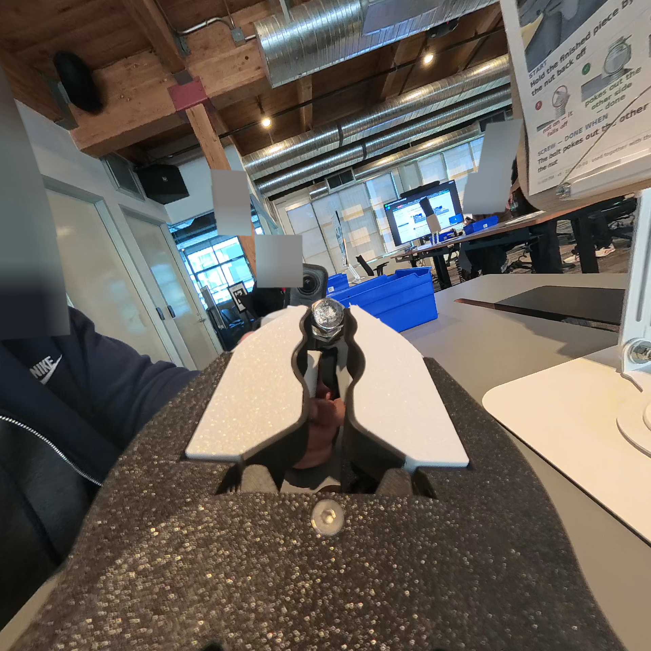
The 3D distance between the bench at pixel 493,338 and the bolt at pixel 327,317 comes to 1.1 feet.
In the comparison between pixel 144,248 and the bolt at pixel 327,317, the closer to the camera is the bolt at pixel 327,317.
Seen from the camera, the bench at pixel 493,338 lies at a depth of 1.2 feet.
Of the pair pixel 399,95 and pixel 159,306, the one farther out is pixel 399,95.
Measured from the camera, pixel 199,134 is 9.1 feet away.
